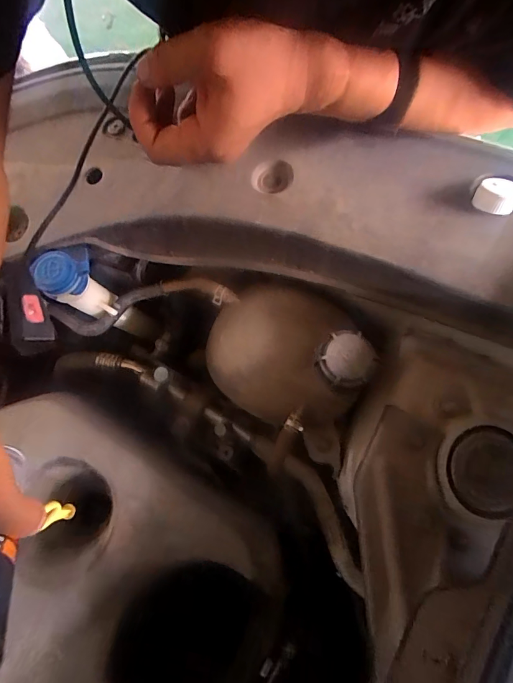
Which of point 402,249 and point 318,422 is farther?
point 318,422

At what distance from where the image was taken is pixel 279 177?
36.3 centimetres

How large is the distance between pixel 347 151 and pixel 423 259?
137 millimetres

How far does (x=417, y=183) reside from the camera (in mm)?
336

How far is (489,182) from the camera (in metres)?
0.31

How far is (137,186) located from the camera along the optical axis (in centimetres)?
38.3

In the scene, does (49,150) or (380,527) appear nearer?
(380,527)

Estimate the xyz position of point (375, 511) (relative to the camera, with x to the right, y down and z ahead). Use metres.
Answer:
(0.107, 0.154, 0.324)

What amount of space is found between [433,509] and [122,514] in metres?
0.28

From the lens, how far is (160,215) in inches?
14.50

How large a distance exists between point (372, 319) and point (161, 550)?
0.32m

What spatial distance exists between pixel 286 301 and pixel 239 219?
0.09 meters

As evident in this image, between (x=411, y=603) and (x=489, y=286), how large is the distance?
27.5 cm

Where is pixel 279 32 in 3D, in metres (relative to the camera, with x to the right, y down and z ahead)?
(0.015, -0.199, 0.238)

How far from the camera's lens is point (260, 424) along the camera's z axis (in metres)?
0.46

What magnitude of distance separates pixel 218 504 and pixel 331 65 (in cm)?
37.6

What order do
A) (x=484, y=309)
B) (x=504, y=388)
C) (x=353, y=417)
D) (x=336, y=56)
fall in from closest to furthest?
1. (x=336, y=56)
2. (x=484, y=309)
3. (x=504, y=388)
4. (x=353, y=417)

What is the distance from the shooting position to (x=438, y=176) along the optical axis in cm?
33.5

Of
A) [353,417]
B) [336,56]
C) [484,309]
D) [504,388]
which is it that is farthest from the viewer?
[353,417]

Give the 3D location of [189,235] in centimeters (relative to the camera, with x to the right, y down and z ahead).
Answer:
(-6.8, -10.9, 38.0)

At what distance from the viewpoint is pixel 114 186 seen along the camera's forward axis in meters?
0.39

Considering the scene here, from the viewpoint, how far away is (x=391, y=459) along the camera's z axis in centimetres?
33.2

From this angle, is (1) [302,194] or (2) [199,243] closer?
(1) [302,194]
